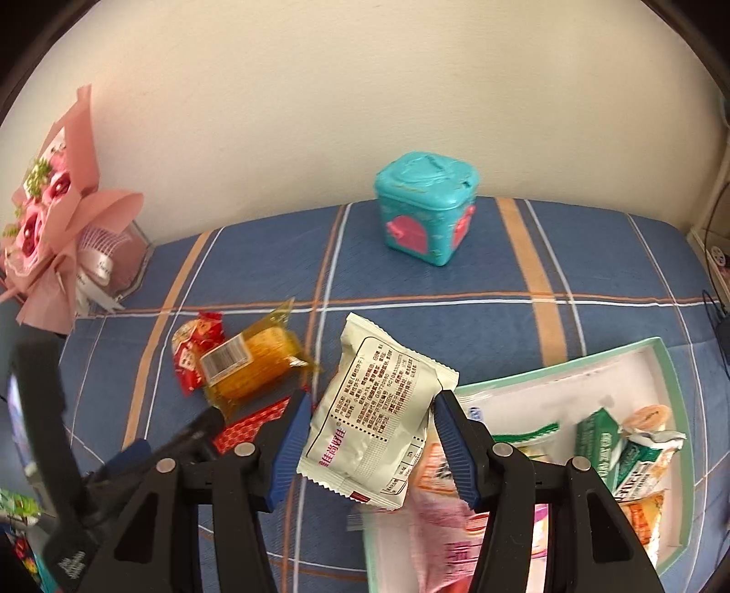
How broad is the white snack packet at (379, 411)? I need it in meters.
0.048 meters

Report the point-to-point distance between the red candy packet at (192, 347) and the teal toy box at (424, 215). I need it in meters.
0.231 meters

What distance is there between the yellow packet at (256, 365) and the white snack packet at (379, 411)? I need it in meters.
0.123 meters

Of the white snack packet at (379, 411) and the yellow packet at (256, 365), which has the smaller depth?
the white snack packet

